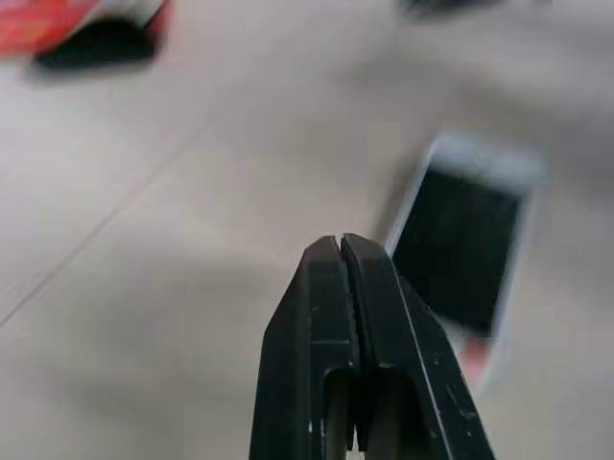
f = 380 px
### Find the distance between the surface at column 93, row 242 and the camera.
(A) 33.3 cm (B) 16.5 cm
B

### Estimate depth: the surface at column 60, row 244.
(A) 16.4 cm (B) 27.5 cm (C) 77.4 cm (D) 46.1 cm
A

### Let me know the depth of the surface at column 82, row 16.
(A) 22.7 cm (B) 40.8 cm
A

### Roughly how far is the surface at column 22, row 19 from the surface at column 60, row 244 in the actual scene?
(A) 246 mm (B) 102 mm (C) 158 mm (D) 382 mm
C

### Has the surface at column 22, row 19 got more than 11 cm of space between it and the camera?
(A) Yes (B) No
A

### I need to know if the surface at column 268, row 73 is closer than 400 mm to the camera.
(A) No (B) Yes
B

